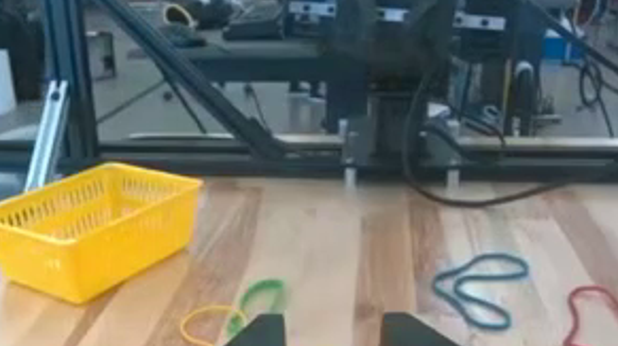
Between the spot at (160,177) and the spot at (413,92), the object deeper in the scene is the spot at (413,92).
A string stretched from the spot at (73,113) to the spot at (523,245) would measure 48 cm.
Measured from the camera, the spot at (523,245) is 58 cm away.
The depth at the spot at (211,139) is 84 cm.
The estimated depth of the spot at (415,300) from the camera is 49 cm.
From where the picture was taken, the spot at (73,113) is about 75 cm away.
